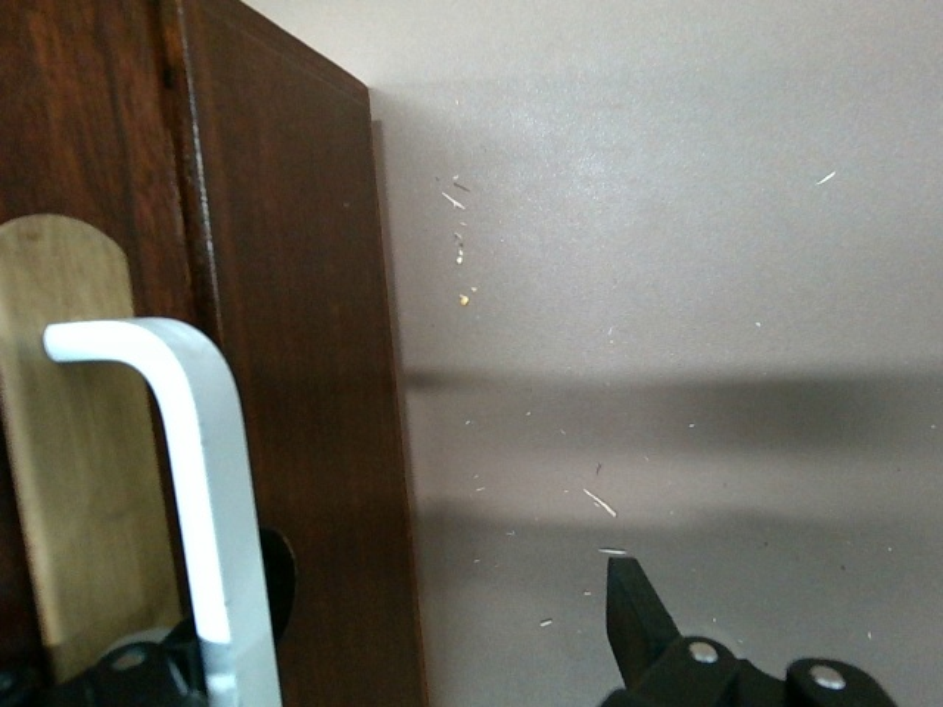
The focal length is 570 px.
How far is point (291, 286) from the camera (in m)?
0.182
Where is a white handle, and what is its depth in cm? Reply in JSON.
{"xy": [184, 368], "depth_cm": 10.4}
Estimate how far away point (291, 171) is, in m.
0.184
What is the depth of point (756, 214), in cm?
21.0
